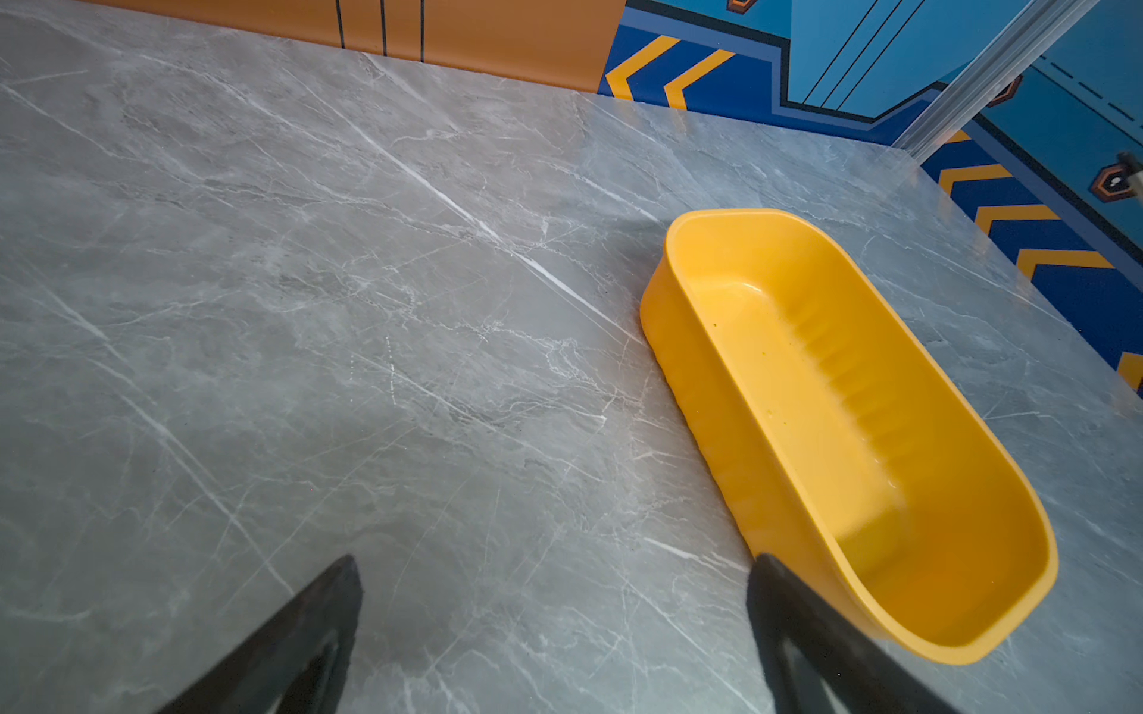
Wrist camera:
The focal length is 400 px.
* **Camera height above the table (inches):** 8.3
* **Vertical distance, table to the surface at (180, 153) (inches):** 0.0
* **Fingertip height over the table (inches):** 4.3
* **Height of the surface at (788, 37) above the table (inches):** 3.4
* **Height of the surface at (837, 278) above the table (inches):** 1.9
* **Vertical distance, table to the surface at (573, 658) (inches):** 0.0
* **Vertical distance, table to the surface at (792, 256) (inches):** 1.5
